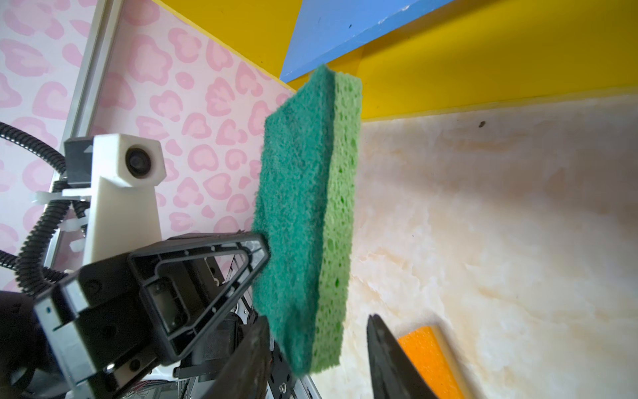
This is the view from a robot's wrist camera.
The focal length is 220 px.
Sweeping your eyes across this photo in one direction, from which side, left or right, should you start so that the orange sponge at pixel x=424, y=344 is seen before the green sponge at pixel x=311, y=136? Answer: right
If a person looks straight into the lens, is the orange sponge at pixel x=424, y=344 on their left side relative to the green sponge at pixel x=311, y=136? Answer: yes
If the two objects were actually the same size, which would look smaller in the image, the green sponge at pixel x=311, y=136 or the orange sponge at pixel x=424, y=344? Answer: the orange sponge
